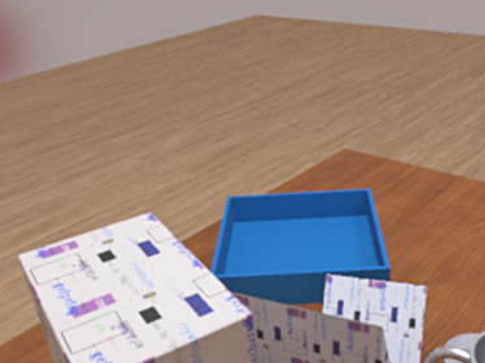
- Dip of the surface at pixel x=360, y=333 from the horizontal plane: 90°
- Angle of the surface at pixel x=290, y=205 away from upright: 0°
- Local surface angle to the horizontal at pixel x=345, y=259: 0°
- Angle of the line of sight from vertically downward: 65°
